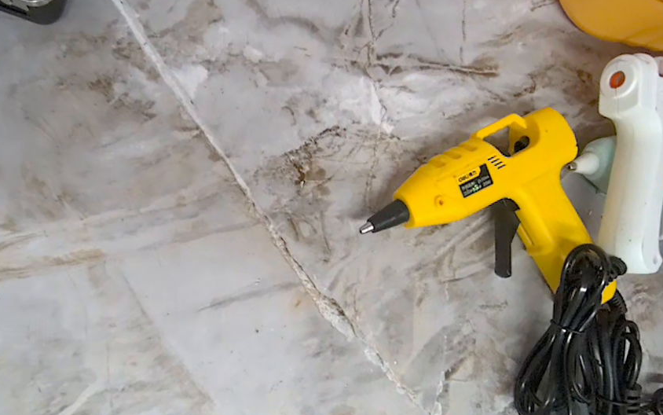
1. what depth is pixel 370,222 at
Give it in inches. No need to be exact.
Somewhere near 12 inches.
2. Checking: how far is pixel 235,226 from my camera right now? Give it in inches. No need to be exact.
Approximately 11 inches.
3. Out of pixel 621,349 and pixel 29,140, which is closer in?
Pretty sure it's pixel 29,140.
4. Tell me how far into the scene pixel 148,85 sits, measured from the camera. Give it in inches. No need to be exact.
It's roughly 11 inches from the lens.
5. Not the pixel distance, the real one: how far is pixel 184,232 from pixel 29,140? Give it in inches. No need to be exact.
Estimated: 4 inches.
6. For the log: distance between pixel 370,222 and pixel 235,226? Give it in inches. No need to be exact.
Around 3 inches.
